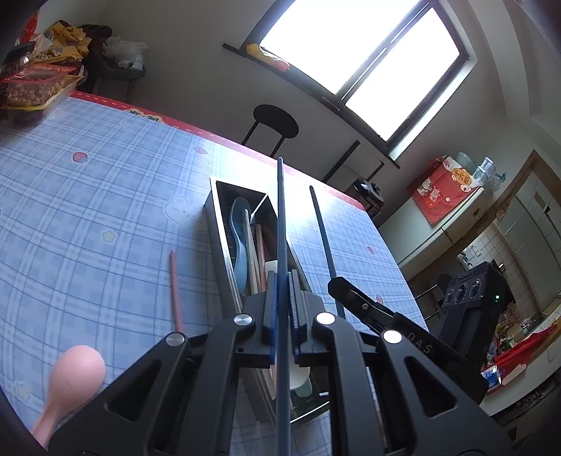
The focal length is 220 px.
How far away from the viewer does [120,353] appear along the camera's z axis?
0.363 feet

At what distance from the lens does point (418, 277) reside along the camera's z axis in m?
1.879

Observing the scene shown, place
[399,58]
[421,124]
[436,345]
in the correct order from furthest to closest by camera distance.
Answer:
1. [421,124]
2. [399,58]
3. [436,345]

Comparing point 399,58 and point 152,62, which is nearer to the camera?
point 152,62

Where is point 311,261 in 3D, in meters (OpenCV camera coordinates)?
(0.050, 0.057, 0.338)

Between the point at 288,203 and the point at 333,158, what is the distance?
115.1cm

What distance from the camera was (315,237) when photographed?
390 mm

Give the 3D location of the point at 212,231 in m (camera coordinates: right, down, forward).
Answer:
(-0.078, 0.008, 0.239)

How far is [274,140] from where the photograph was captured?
1.182 metres

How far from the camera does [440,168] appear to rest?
1447 mm

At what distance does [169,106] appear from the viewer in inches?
35.63

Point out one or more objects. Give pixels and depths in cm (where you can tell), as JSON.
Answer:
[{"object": "blue chopstick", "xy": [281, 218]}, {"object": "black stool", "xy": [274, 121], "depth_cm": 96.7}, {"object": "pink chopstick", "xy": [174, 284], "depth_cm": 18.1}, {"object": "steel utensil tray", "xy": [214, 211], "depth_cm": 24.3}, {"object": "blue checked tablecloth", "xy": [87, 211]}, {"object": "pink spoon", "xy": [72, 375]}]

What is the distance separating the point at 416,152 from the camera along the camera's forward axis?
4.917ft

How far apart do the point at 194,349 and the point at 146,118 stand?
0.444 meters

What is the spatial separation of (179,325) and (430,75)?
80.96 inches

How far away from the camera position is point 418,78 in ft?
3.709

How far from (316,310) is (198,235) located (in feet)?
0.638

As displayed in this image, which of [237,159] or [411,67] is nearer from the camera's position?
[237,159]
